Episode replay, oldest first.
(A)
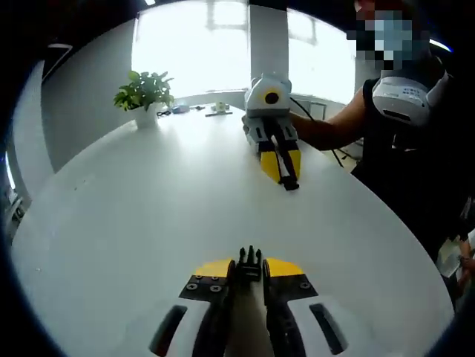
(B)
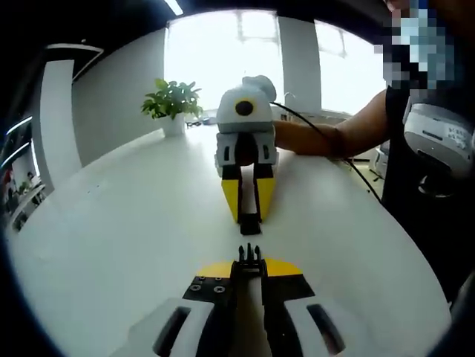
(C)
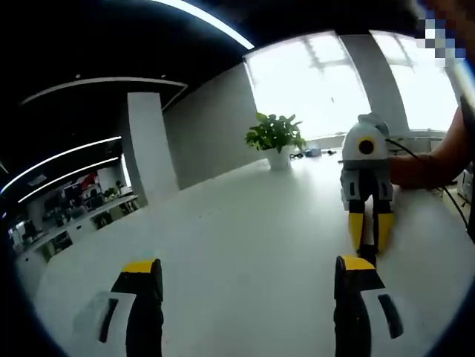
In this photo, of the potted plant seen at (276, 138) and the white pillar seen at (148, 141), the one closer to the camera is the potted plant.
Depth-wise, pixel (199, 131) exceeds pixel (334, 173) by 93 inches.
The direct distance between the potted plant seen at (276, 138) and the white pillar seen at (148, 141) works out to 89 inches.
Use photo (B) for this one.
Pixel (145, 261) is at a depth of 5 inches.
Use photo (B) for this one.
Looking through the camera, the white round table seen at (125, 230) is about 6 inches away.
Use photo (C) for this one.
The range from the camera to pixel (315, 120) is 79 inches.
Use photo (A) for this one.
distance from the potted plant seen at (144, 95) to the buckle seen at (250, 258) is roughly 34 inches
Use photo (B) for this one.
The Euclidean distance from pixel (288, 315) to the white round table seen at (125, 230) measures 8 inches.
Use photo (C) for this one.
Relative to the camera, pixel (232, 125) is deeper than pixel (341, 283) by 98 inches.
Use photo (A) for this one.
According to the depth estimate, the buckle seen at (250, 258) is 5 inches from the camera.
